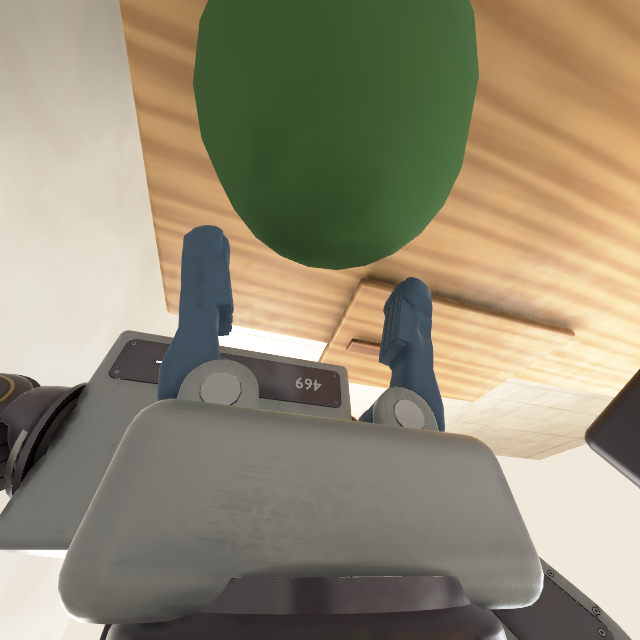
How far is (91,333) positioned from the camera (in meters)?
0.926

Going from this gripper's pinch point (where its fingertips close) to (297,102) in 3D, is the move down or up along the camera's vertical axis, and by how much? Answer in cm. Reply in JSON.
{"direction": "up", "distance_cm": 5.0}

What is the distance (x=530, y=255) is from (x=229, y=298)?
56.5 centimetres

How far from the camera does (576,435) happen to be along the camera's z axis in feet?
11.510

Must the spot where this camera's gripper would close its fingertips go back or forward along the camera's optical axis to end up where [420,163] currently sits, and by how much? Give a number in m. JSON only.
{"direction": "back", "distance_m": 0.026}

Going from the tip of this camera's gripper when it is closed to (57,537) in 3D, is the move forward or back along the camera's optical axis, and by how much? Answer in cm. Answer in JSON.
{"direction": "forward", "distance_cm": 7.9}

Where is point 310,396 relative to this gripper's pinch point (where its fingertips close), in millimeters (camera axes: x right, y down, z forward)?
(-10, 117, 216)

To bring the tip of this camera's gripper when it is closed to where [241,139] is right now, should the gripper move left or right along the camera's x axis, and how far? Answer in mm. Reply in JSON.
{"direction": "left", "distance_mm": 29}

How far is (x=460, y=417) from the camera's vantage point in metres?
3.093

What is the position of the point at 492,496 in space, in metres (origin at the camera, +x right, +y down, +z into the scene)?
(0.032, 0.033, 0.050)

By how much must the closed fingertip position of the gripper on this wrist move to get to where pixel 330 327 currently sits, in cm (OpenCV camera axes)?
(2.6, 3.8, 48.7)

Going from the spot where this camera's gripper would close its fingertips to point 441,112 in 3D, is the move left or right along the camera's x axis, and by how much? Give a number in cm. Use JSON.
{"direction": "right", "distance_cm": 4.7}

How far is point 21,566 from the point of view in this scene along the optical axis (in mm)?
817

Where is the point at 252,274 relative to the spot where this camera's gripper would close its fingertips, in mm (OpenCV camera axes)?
(-123, -63, 379)

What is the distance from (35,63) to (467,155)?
2.833 ft

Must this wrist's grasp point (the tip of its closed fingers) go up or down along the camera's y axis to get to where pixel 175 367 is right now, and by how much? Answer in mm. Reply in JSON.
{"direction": "down", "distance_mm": 33}

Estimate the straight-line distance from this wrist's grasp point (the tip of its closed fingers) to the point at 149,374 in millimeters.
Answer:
269

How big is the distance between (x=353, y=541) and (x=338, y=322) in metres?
0.545

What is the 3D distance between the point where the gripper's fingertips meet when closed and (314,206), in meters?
0.033

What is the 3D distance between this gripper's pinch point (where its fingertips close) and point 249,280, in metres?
0.414
